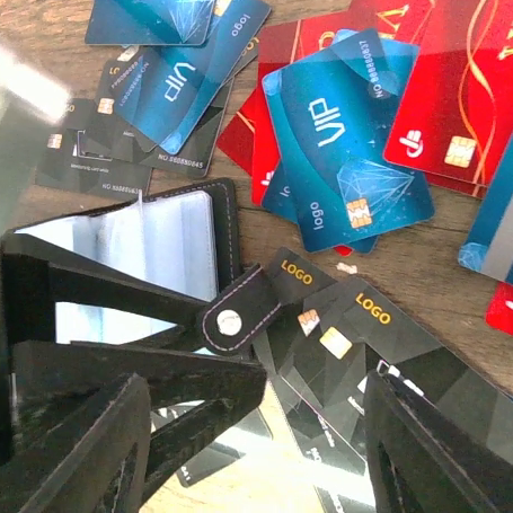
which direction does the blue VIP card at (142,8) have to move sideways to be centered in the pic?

right

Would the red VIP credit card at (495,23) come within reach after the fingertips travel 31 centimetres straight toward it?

Yes.

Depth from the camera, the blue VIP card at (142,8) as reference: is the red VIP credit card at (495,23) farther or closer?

closer

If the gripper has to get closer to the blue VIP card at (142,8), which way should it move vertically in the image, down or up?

up

